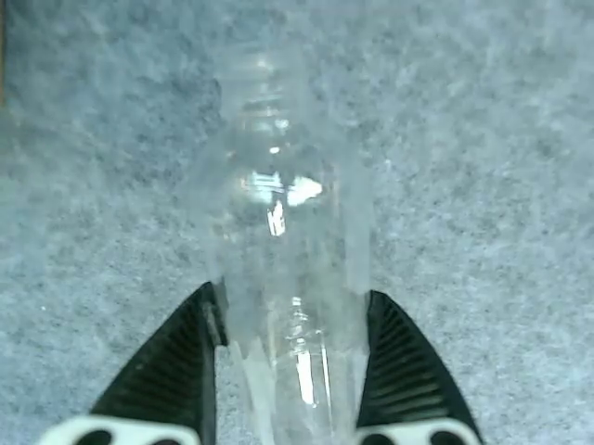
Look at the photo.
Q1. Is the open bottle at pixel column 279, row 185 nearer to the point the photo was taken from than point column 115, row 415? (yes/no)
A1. No.

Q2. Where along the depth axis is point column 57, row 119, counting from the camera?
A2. 12.3 cm.

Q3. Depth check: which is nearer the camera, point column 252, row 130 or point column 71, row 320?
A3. Point column 252, row 130.

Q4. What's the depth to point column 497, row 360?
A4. 15.4 cm.

